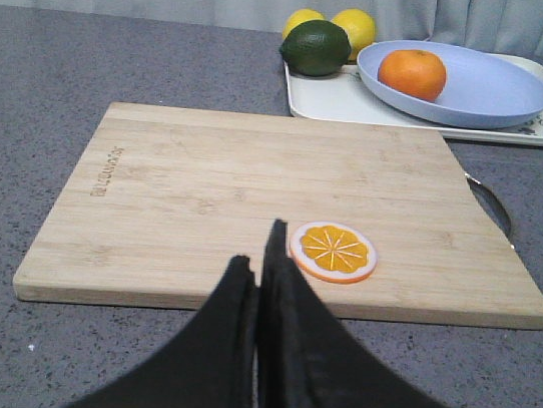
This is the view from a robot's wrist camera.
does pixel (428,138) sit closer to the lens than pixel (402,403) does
no
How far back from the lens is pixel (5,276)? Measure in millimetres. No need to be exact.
311
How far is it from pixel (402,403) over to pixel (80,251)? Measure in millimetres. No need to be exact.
282
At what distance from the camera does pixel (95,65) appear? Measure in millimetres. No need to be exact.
586
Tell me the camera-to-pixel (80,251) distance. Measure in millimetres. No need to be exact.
313
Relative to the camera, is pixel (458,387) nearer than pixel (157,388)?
no
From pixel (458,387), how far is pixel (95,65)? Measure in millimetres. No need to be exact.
514
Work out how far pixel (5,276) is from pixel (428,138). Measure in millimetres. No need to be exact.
382
